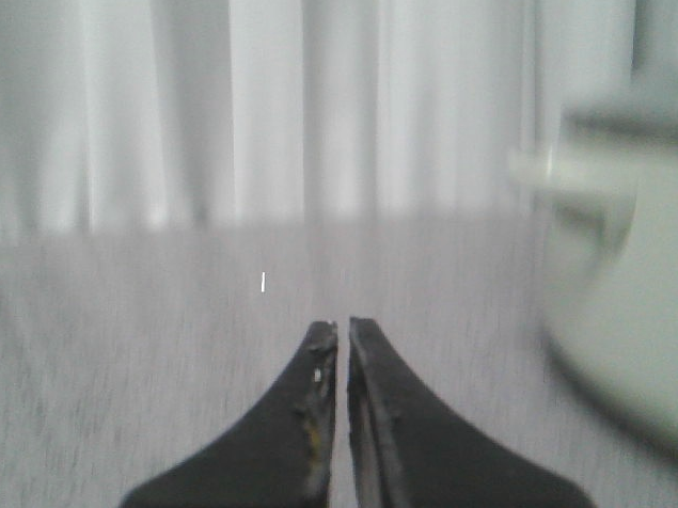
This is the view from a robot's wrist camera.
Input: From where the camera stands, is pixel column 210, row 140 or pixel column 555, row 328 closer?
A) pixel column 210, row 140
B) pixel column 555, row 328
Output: B
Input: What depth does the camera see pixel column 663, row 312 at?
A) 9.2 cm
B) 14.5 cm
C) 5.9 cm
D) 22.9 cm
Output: D
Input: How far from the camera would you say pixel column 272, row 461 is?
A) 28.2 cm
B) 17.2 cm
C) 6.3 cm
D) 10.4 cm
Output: C
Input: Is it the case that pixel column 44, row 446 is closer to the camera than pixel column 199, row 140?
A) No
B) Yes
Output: B
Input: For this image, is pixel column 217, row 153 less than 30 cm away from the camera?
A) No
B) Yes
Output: A
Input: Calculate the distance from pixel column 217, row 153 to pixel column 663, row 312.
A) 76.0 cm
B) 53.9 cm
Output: B
